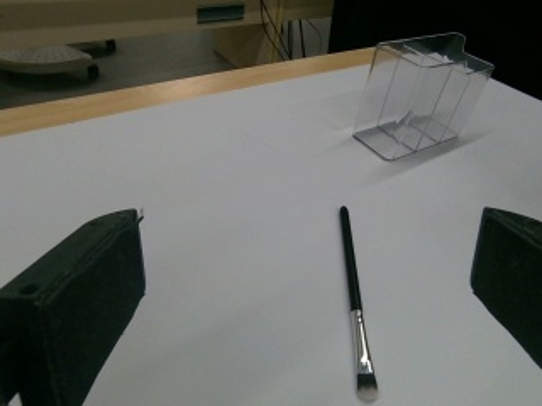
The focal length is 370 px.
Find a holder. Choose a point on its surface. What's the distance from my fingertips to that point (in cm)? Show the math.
Where the fingertips would meet: pixel (300, 227), depth ≈ 11.4 cm
Holder: pixel (427, 80), depth ≈ 32.5 cm
Ahead = object depth - fingertip depth = 32.5 - 11.4 = 21.1 cm
Right of the fingertips ≈ 13.1 cm
Down from the fingertips ≈ -11.7 cm
Total distance = sqrt(ahead^2 + right^2 + down^2) = sqrt(21.1^2 + 13.1^2 + (-11.7)^2) = 27.5 cm
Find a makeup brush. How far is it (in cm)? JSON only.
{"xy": [365, 384], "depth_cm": 20.5}
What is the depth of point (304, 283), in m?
0.256
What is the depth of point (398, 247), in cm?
29.0
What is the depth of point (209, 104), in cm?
43.4
